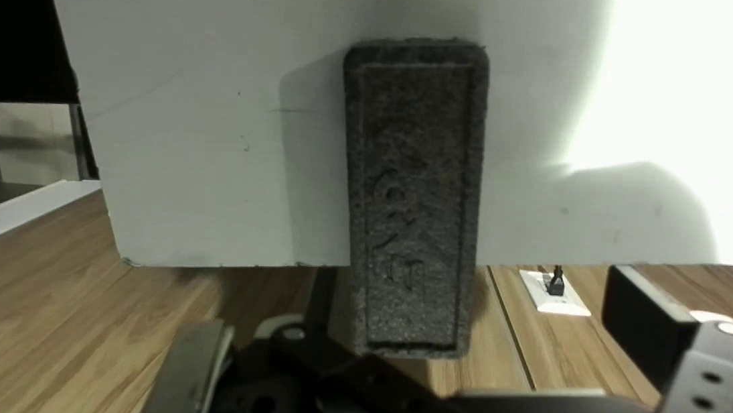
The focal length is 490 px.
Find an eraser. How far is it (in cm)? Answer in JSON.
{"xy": [416, 198], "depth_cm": 16.9}
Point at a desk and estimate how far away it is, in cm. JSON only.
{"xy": [75, 330], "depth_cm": 63.5}
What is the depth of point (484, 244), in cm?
21.8
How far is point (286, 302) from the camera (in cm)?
74.6
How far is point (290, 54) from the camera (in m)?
0.194
